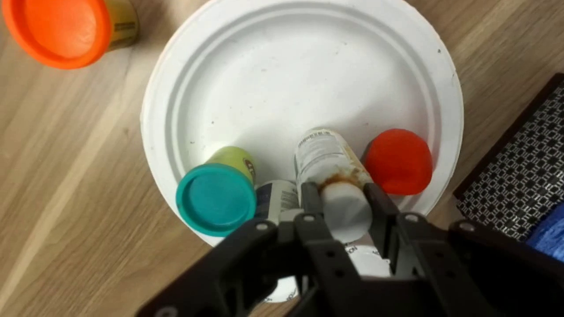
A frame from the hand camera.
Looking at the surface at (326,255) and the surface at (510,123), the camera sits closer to the surface at (326,255).
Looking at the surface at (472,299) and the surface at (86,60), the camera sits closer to the surface at (472,299).
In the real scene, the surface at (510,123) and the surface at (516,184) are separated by 54 mm, point to point.
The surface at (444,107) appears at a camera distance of 209 mm.
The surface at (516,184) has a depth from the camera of 202 mm.
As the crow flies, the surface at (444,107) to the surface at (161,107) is 185 mm.
